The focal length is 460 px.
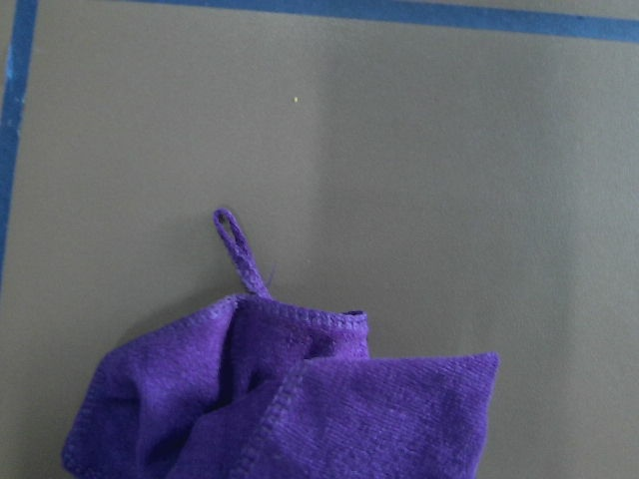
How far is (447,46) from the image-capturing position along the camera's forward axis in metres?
0.208

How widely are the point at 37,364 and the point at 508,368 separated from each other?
20.8cm

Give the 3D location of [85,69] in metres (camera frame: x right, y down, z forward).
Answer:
(-0.106, -0.076, 0.207)

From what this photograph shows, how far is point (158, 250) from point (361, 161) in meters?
0.099

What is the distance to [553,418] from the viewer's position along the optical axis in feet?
0.665

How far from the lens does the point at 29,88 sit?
8.14 inches

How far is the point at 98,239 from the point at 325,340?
111mm

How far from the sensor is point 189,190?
0.205 m

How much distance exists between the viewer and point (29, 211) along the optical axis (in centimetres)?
20.5

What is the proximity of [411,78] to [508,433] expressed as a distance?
16.3 centimetres

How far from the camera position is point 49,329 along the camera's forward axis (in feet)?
0.668

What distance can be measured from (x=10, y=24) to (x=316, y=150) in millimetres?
150

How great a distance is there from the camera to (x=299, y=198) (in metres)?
0.206

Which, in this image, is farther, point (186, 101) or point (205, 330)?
point (186, 101)

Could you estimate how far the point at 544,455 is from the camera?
0.202 metres

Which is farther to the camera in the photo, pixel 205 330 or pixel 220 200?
pixel 220 200

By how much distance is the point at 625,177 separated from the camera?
20.6cm

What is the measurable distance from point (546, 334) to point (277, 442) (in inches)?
5.06

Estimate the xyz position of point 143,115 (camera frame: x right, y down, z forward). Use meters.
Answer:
(-0.079, -0.055, 0.206)

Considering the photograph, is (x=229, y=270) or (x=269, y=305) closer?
(x=269, y=305)

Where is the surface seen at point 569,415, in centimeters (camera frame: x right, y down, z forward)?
(11.0, 7.8, 20.3)
